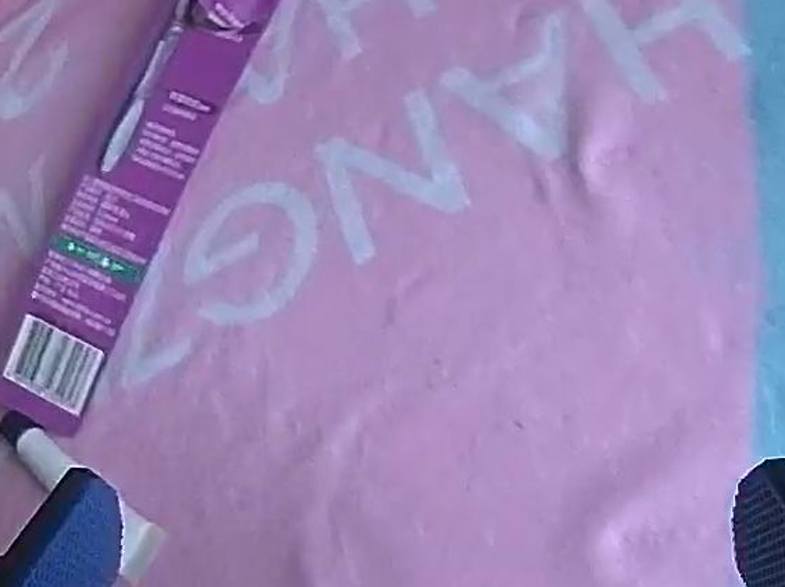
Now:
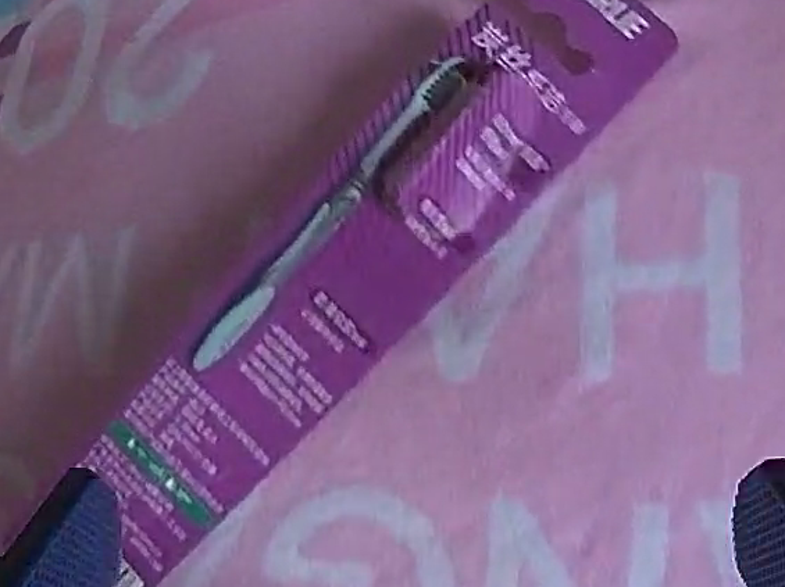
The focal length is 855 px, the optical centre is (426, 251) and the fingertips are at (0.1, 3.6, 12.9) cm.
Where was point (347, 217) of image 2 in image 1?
[176, 41]
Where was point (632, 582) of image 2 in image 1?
[420, 136]
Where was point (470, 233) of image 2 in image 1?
[251, 22]
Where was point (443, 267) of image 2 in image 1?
[242, 46]
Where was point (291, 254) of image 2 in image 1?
[147, 77]
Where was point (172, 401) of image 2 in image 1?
[93, 203]
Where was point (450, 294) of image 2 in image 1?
[251, 61]
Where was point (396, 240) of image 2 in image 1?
[209, 42]
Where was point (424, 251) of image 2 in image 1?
[228, 42]
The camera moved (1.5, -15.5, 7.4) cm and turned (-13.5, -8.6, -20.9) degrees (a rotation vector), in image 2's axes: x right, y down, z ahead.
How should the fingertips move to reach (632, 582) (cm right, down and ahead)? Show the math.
In image 1: (420, 136)
Lens distortion: significant, but it mostly cancels in the depth
With the camera's turn undone = (420, 136) rotated by (13.5, 8.6, 20.9) degrees = (634, -49)
Parallax in y = -49 − 582 = -631 px
Pixels from centre = -49 − 251 = -300 px
Depth = (focal length × move down − pixels from centre × move ahead) / parallax = (855 × (-15.5) − (-300) × 7.4) / (-631) = (-13252.5 − (-2220)) / (-631) = -11032.5 / (-631) = 17.5 cm
Right of the camera ≈ 4.6 cm
Down from the camera ≈ 7.4 cm
Offset = (right, down, depth) − fingertips = (4.6, 7.4, 17.5) − (0.1, 3.6, 12.9) = (4.5, 3.8, 4.6) cm
Between the fingers? no
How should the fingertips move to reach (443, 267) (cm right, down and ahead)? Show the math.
In image 1: (242, 46)
Lens distortion: small
With the camera's turn undone = (242, 46) rotated by (13.5, 8.6, 20.9) degrees = (490, -210)
Parallax in y = -210 − 267 = -477 px
Pixels from centre = -210 − 251 = -461 px
Depth = (focal length × move down − pixels from centre × move ahead) / parallax = (855 × (-15.5) − (-461) × 7.4) / (-477) = (-13252.5 − (-3411.4)) / (-477) = -9841.1 / (-477) = 20.6 cm
Right of the camera = (x − centre x) × depth / focal length = (443 − 426) × 20.6 / 855 = 0.4 cm
Down from the camera = (y − centre y) × depth / focal length = (267 − 251) × 20.6 / 855 = 0.4 cm
Offset = (right, down, depth) − fingertips = (0.4, 0.4, 20.6) − (0.1, 3.6, 12.9) = (0.3, -3.2, 7.7) cm
Between the fingers? no
